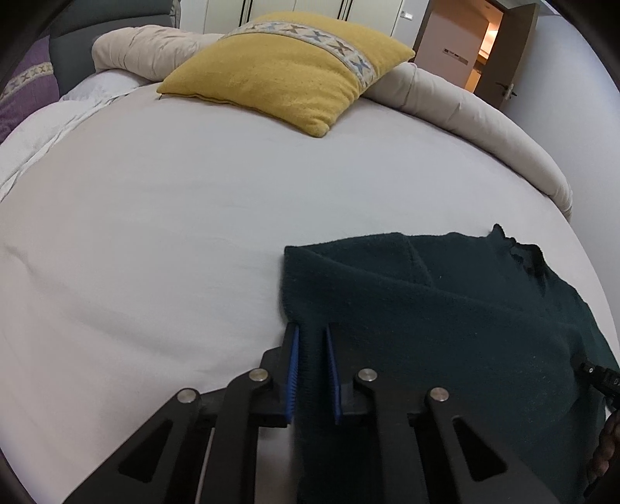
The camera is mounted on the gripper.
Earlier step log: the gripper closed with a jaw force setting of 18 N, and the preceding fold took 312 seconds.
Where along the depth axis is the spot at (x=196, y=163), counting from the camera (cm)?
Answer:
20.9 cm
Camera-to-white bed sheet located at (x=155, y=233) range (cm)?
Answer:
15.1 cm
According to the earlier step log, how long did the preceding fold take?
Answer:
312 seconds
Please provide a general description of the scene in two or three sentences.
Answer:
A dark green garment lies folded on a bed covered with a pale sheet, with the gripper's jaws positioned at its near left edge. A yellow cushion with a patterned band rests against a rolled beige duvet at the far side of the bed. Pale cabinets and an open door are visible in the background.
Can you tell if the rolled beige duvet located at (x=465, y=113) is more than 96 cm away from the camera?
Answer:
no
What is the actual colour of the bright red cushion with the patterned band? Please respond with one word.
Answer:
Yellow
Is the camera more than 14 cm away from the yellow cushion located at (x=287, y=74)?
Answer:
yes
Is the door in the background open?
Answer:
Yes, the door in the background is open.
